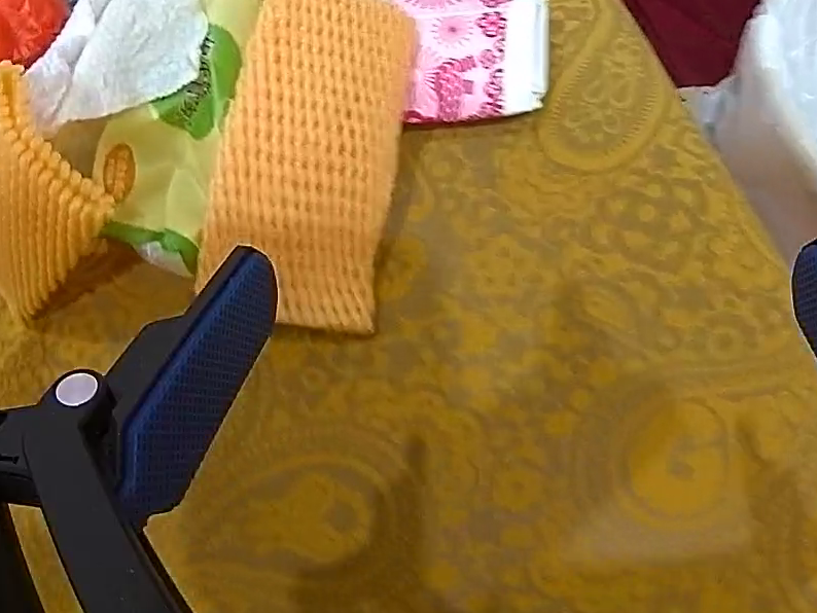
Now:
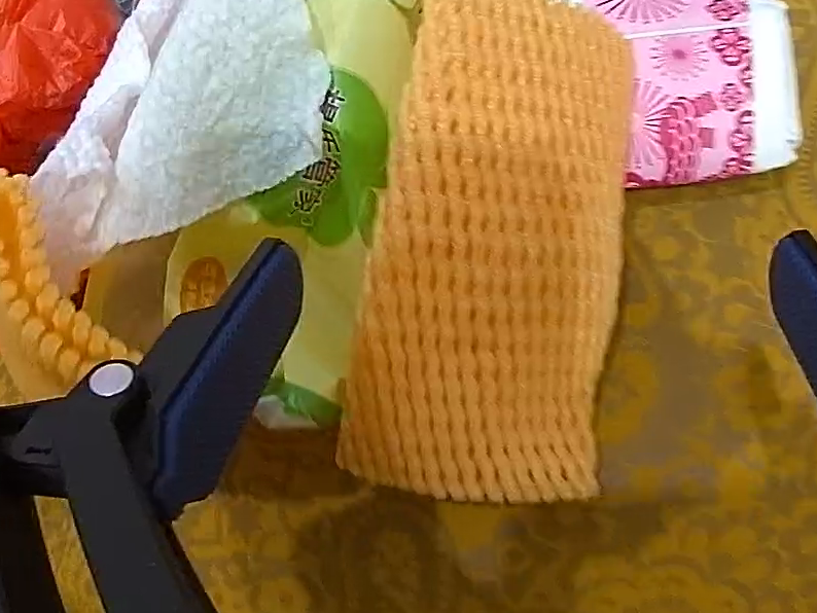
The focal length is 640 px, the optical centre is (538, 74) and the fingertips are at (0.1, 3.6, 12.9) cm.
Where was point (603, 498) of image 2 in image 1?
[378, 337]
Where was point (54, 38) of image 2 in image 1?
[21, 17]
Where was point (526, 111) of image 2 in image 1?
[326, 56]
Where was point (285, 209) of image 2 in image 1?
[174, 112]
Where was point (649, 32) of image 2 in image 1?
[433, 14]
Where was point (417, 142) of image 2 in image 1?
[254, 70]
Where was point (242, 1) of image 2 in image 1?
out of view
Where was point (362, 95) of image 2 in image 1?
[226, 40]
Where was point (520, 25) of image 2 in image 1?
[327, 0]
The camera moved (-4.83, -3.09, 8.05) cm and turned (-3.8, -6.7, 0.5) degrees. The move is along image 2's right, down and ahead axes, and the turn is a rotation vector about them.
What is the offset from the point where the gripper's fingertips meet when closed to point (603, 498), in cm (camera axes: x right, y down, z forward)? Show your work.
Match in image 1: (378, 337)
Lens distortion: too large to triangulate
Depth ~ 14.1 cm
Right of the camera ~ 1.7 cm
Down from the camera ~ 11.2 cm
From the fingertips = (right, down, depth) - fingertips = (1.7, 11.2, 14.1) - (0.1, 3.6, 12.9) = (1.6, 7.6, 1.2) cm
Between the fingers? no
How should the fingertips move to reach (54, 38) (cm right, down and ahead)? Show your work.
Match in image 1: (21, 17)
Lens distortion: too large to triangulate
Depth ~ 20.6 cm
Right of the camera ~ -19.9 cm
Down from the camera ~ -1.5 cm
From the fingertips = (right, down, depth) - fingertips = (-19.9, -1.5, 20.6) - (0.1, 3.6, 12.9) = (-20.0, -5.1, 7.7) cm
Between the fingers? no
